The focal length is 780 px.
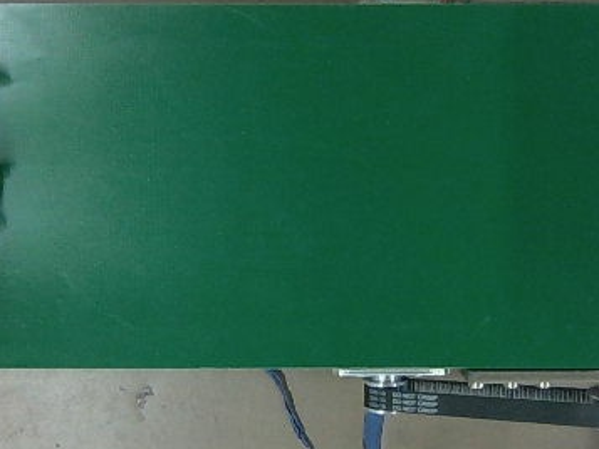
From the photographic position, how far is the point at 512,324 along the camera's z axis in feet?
1.032

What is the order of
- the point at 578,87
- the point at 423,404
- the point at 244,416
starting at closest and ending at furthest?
1. the point at 578,87
2. the point at 423,404
3. the point at 244,416

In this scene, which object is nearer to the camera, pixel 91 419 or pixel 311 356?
pixel 311 356

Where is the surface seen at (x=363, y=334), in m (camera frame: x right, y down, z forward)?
(0.026, 0.045, 0.318)

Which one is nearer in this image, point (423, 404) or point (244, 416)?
point (423, 404)

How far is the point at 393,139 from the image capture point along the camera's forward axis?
31.6 cm

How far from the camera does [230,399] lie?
39.4cm

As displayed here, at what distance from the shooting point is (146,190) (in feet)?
1.055

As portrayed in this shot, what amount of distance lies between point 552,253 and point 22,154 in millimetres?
220

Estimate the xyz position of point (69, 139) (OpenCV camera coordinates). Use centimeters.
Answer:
(-9.3, -3.4, 32.2)

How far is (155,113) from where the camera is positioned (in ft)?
1.050

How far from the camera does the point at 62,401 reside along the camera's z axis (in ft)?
1.306

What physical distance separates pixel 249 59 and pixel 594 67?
0.140 m

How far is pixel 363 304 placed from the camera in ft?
1.044

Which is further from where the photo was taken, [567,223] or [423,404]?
[423,404]

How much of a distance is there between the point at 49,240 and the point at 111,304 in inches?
1.43

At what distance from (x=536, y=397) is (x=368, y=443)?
10.5cm

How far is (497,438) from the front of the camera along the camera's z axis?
0.388 meters

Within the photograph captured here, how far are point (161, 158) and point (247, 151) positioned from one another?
0.035 metres

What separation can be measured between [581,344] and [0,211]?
0.244 metres

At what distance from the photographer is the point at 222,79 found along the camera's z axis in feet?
1.042

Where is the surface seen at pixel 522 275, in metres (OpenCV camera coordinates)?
(0.092, 0.021, 0.315)

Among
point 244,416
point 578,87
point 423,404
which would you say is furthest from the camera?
point 244,416
